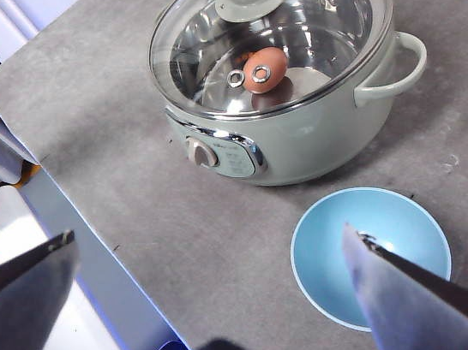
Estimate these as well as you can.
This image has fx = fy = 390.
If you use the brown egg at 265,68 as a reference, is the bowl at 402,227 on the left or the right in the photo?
right
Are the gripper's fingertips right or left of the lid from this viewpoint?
left
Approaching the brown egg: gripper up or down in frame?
up
